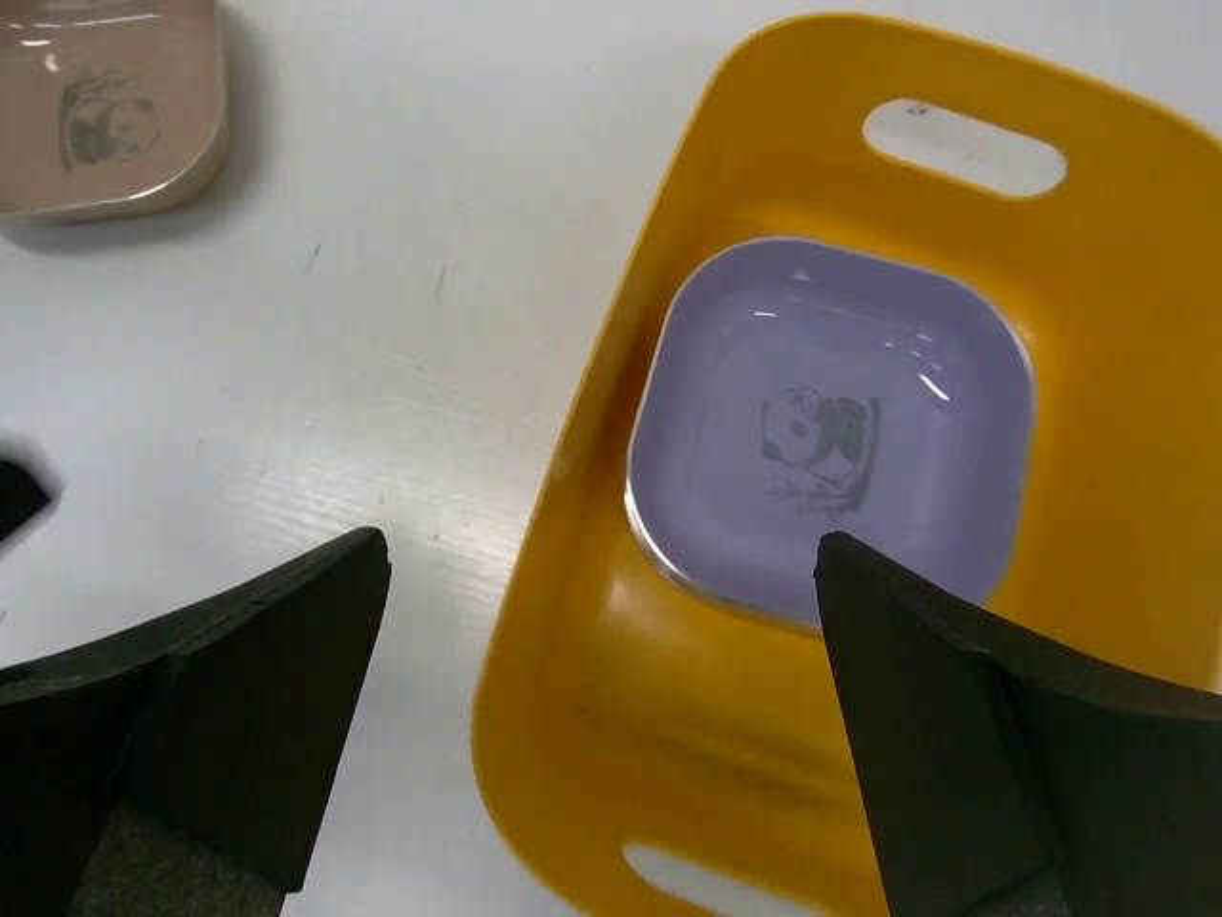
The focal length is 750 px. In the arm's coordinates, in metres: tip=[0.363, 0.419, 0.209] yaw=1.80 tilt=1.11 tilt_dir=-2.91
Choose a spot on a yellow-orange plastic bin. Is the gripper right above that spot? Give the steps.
Yellow-orange plastic bin: at (646, 715)
Where the gripper would land: (620, 597)
Error right in the picture ≈ 0.012 m
Error up in the picture ≈ -0.050 m
Picture right, in the arm's axes = (cos(yaw), sin(yaw)) = (cos(1.80), sin(1.80)) = (-0.227, 0.974)
Picture up, in the arm's axes = (-sin(yaw), cos(yaw)) = (-0.974, -0.227)
Move = error right × picture right + error up × picture up = 0.012 × (-0.227, 0.974) + (-0.050) × (-0.974, -0.227) = (0.046, 0.023) m
New position = tip + move = (0.363, 0.419) + (0.046, 0.023) = (0.409, 0.442) m
Distance to move = √(0.046² + 0.023²) = 0.051 m
Lined up (within 0.02 m)? 0.051 ≥ 0.02, so no
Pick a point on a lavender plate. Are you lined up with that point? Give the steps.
Lavender plate: at (833, 386)
Where the gripper would land: (620, 597)
Error right in the picture ≈ 0.091 m
Error up in the picture ≈ 0.085 m
Picture right, in the arm's axes = (cos(yaw), sin(yaw)) = (cos(1.80), sin(1.80)) = (-0.227, 0.974)
Picture up, in the arm's axes = (-sin(yaw), cos(yaw)) = (-0.974, -0.227)
Move = error right × picture right + error up × picture up = 0.091 × (-0.227, 0.974) + 0.085 × (-0.974, -0.227) = (-0.103, 0.069) m
New position = tip + move = (0.363, 0.419) + (-0.103, 0.069) = (0.260, 0.488) m
Distance to move = √((-0.103)² + 0.069²) = 0.124 m
Lined up (within 0.02 m)? 0.124 ≥ 0.02, so no
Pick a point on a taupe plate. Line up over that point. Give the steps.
Taupe plate: at (111, 85)
Where the gripper would land: (620, 597)
Error right in the picture ≈ -0.260 m
Error up in the picture ≈ 0.255 m
Picture right, in the arm's axes = (cos(yaw), sin(yaw)) = (cos(1.80), sin(1.80)) = (-0.227, 0.974)
Picture up, in the arm's axes = (-sin(yaw), cos(yaw)) = (-0.974, -0.227)
Move = error right × picture right + error up × picture up = -0.260 × (-0.227, 0.974) + 0.255 × (-0.974, -0.227) = (-0.189, -0.311) m
New position = tip + move = (0.363, 0.419) + (-0.189, -0.311) = (0.174, 0.108) m
Distance to move = √((-0.189)² + (-0.311)²) = 0.364 m
Lined up already (within 0.02 m)? 0.364 ≥ 0.02, so no
